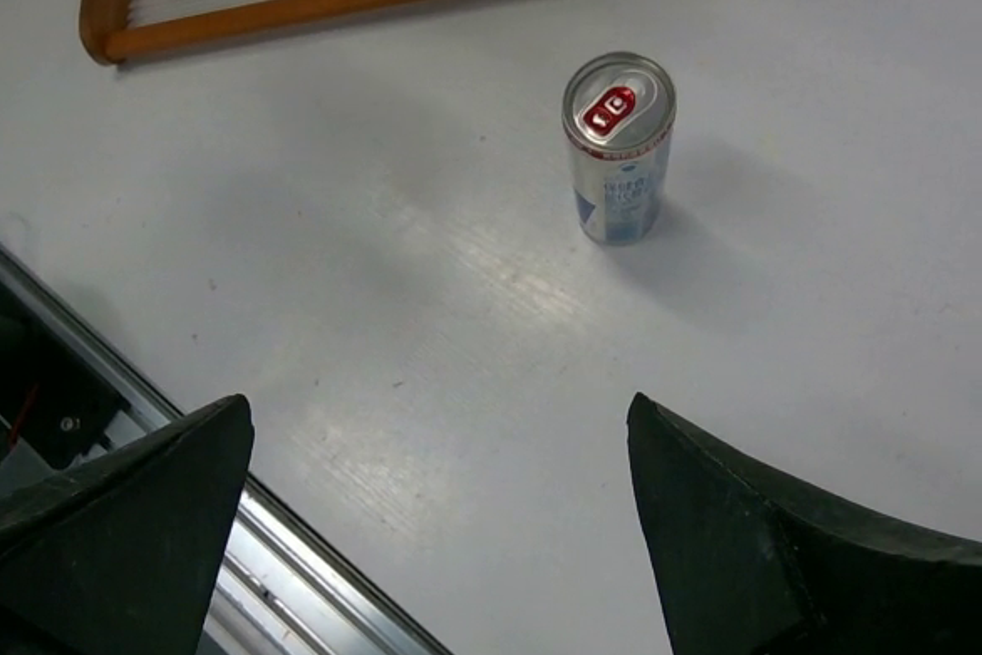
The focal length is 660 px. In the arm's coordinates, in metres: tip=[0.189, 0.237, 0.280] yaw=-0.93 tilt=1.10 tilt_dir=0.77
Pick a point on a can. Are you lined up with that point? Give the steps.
Can: pixel (619, 109)
Spot straight below the gripper: (563, 451)
Offset right in the image ~ 0.045 m
Offset up in the image ~ 0.150 m
Image right, in the arm's axes = (cos(yaw), sin(yaw)) = (cos(-0.93), sin(-0.93)) = (0.598, -0.802)
Image up, in the arm's axes = (-sin(yaw), cos(yaw)) = (0.802, 0.598)
Move = offset right * image right + offset up * image up = 0.045 * (0.598, -0.802) + 0.150 * (0.802, 0.598) = (0.147, 0.054) m
New position = tip + move = (0.189, 0.237) + (0.147, 0.054) = (0.336, 0.291) m
Distance to move = sqrt(0.147**2 + 0.054**2) = 0.157 m
Lined up (within 0.02 m)? 0.157 >= 0.02, so no
